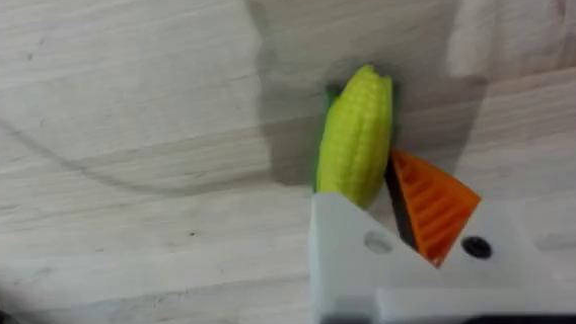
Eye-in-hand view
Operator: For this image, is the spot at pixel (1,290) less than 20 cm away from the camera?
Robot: no
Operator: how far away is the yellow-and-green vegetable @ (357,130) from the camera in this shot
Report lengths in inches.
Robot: 6.9 in
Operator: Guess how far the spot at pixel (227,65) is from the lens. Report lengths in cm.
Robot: 17.0 cm
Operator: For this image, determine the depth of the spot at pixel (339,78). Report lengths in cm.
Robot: 17.4 cm
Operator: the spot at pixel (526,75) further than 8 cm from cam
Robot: yes
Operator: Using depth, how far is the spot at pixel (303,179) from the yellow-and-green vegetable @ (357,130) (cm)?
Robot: 4.7 cm
